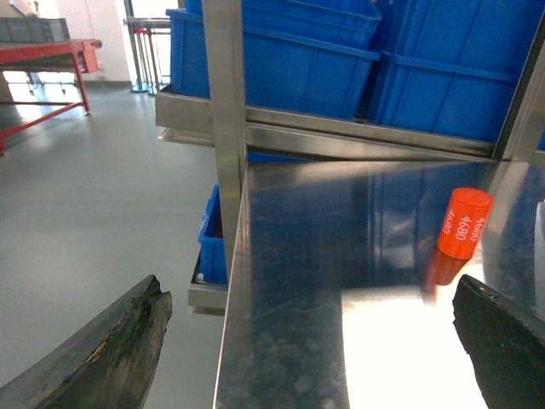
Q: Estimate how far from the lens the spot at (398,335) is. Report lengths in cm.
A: 34.4 cm
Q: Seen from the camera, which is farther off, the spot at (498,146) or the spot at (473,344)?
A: The spot at (498,146)
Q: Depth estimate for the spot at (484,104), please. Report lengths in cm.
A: 77.3 cm
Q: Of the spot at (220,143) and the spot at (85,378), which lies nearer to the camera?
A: The spot at (85,378)
